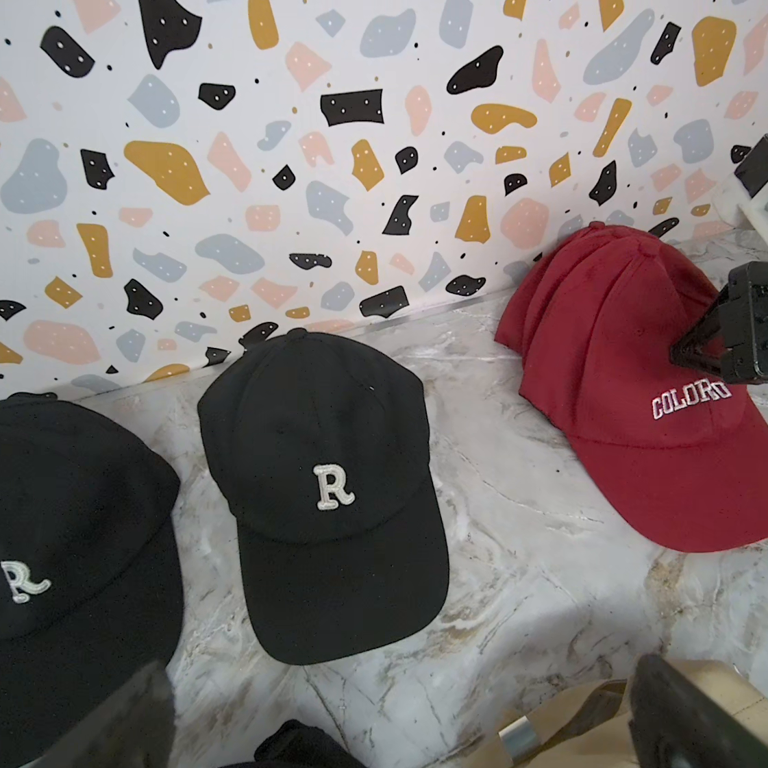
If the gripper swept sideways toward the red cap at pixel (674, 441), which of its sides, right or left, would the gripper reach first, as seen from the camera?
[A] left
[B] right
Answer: [A] left
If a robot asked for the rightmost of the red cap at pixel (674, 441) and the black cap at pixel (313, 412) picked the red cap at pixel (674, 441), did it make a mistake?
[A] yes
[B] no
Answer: [B] no
